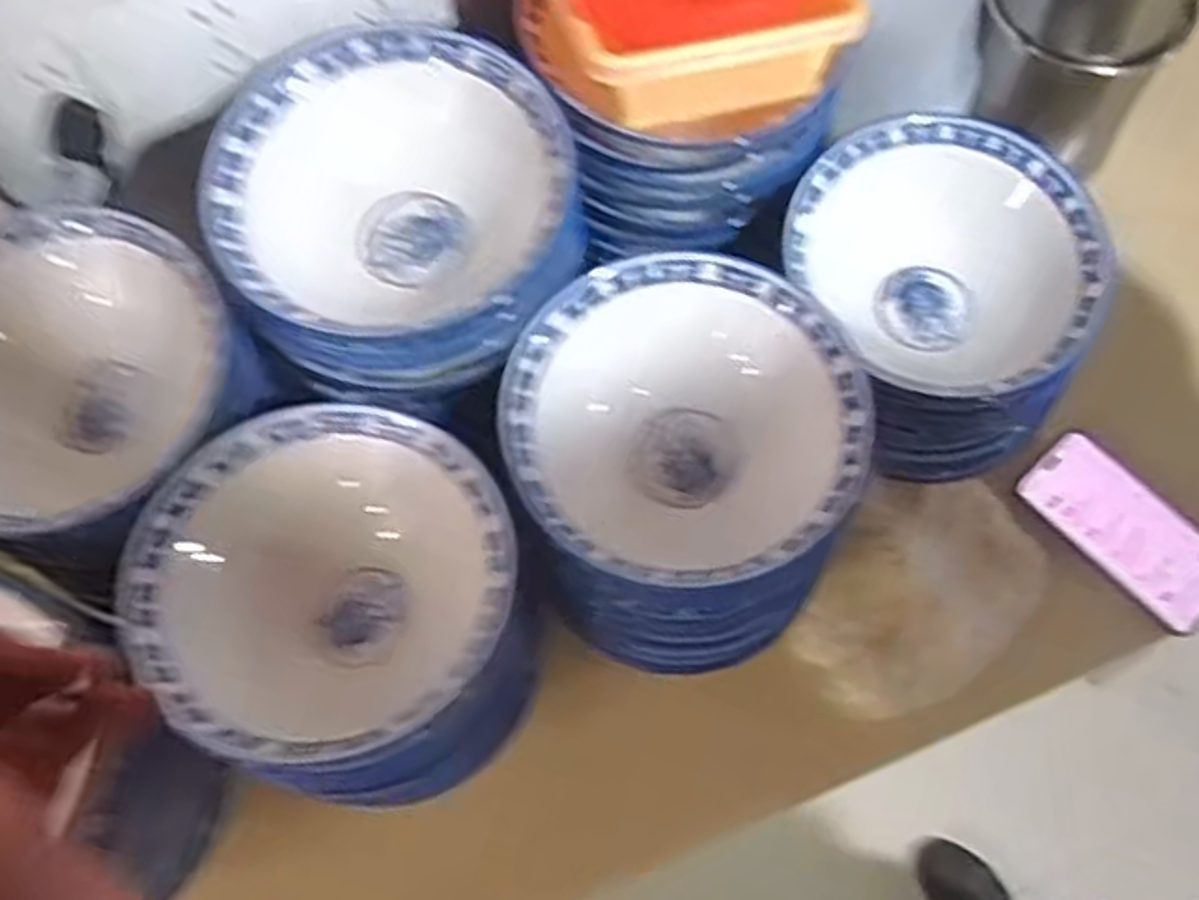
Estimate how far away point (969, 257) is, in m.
0.694
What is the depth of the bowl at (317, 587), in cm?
60.6
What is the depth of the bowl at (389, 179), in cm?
64.9
